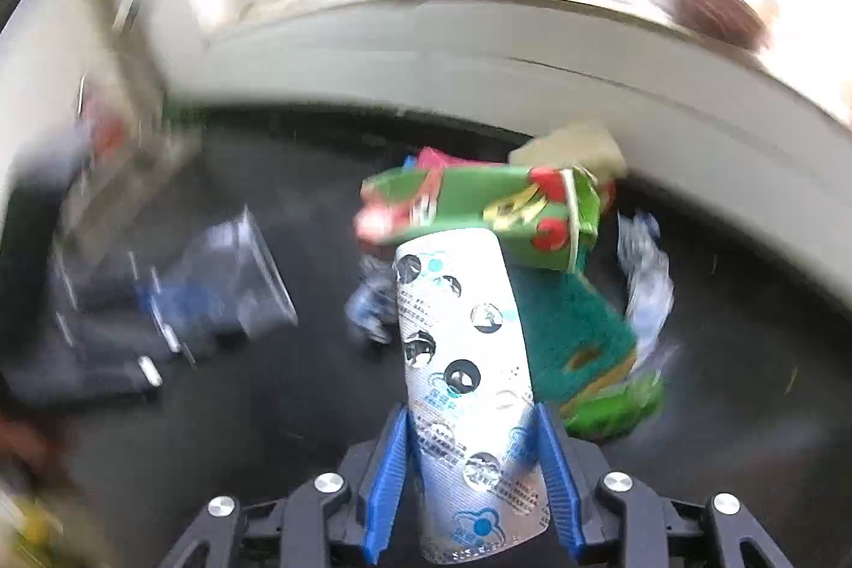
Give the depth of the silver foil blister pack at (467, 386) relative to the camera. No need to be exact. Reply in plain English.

The depth of the silver foil blister pack at (467, 386) is 12 centimeters.

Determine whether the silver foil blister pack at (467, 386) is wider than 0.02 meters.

Yes.

